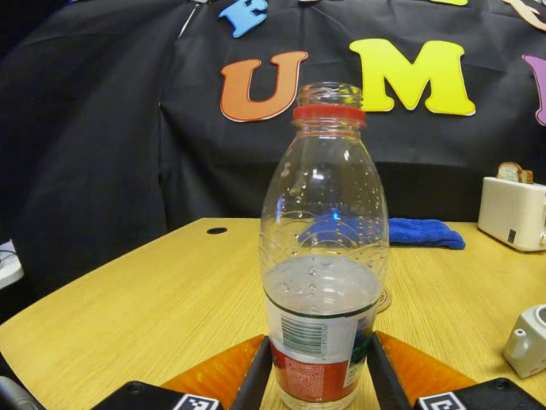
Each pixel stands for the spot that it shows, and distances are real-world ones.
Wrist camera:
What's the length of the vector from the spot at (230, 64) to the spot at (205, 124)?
25 cm
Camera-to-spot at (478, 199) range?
54 cm
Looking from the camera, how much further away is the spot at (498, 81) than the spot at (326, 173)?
36 cm
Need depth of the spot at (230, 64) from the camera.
73 cm
